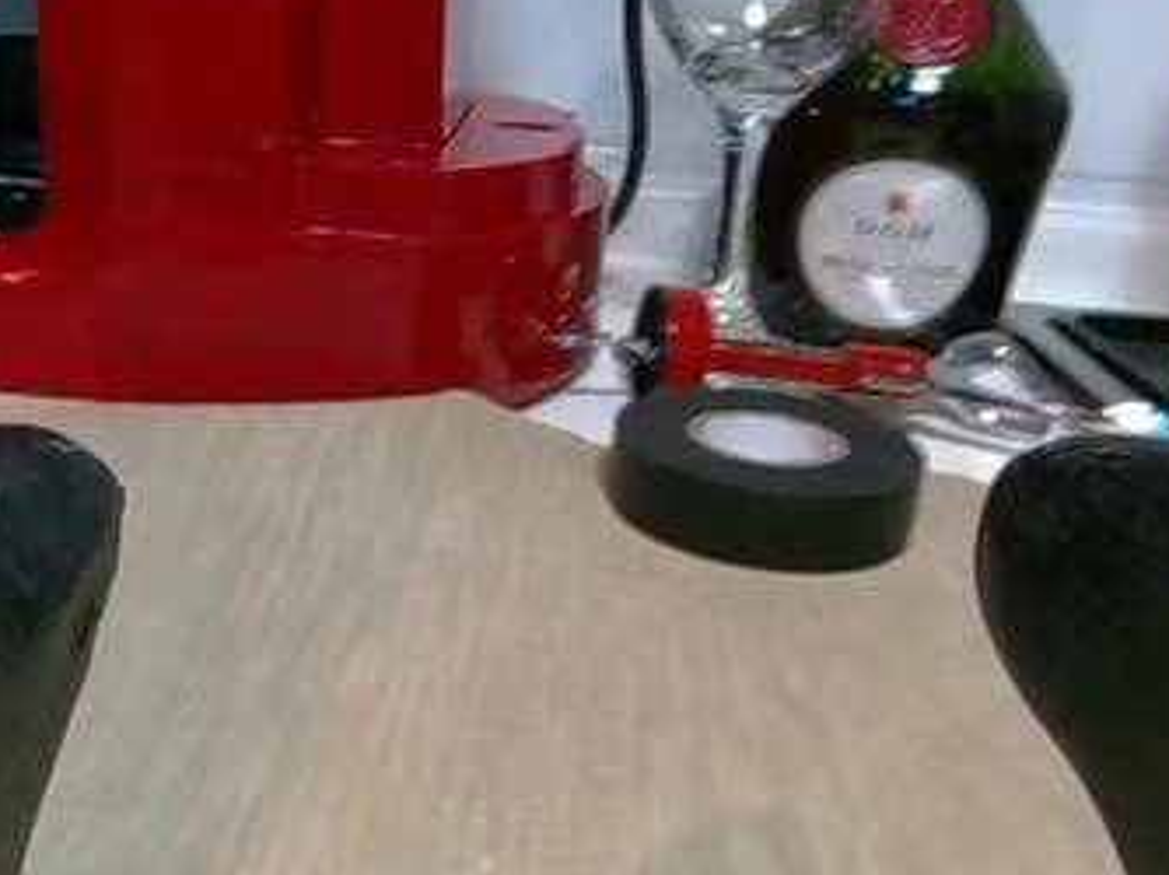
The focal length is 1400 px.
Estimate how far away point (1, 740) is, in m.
0.08
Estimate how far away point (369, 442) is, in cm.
33.2
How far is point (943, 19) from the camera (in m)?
0.41
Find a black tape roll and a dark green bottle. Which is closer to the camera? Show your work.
Black tape roll: at (768, 474), depth ≈ 29.2 cm
Dark green bottle: at (922, 85), depth ≈ 40.8 cm
Compare the depths: 29.2 < 40.8
Closer: black tape roll
